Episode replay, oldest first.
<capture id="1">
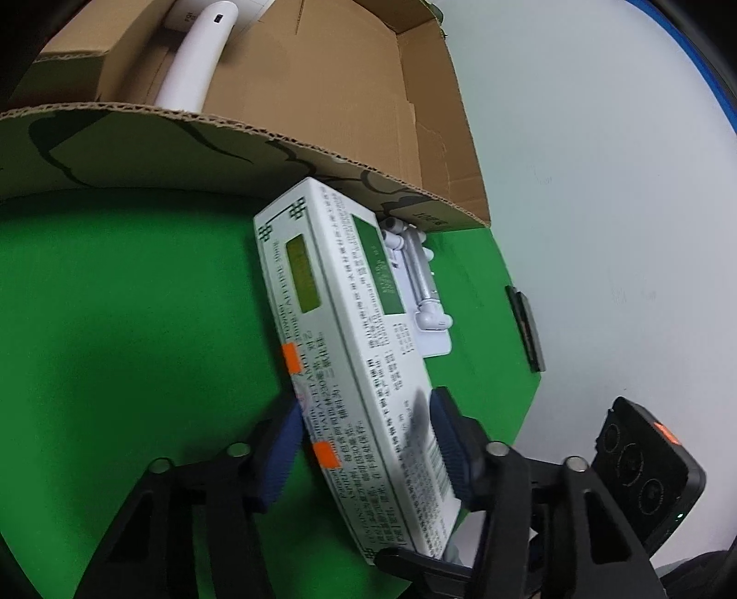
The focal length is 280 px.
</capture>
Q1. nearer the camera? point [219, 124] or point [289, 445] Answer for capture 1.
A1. That would be point [219, 124].

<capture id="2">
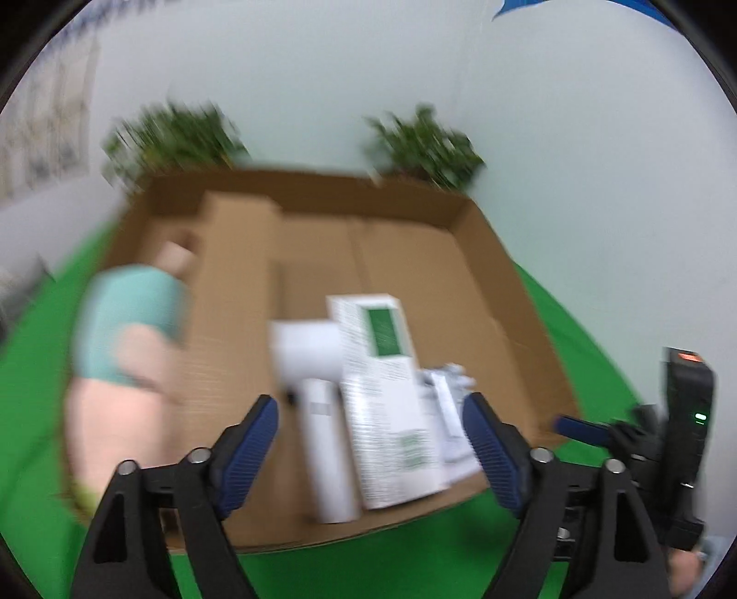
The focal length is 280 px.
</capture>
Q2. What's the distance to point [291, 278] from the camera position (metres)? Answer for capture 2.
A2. Roughly 0.304 meters from the viewpoint.

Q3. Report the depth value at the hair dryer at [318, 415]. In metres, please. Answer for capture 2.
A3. Depth: 0.199 meters.

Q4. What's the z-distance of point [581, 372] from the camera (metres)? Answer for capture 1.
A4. Depth: 0.588 meters.

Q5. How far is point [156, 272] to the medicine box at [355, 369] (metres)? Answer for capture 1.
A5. Approximately 0.092 meters.

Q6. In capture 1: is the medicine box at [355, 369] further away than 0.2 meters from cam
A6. no

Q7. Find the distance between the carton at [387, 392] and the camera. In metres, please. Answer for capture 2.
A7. About 0.225 meters from the camera.

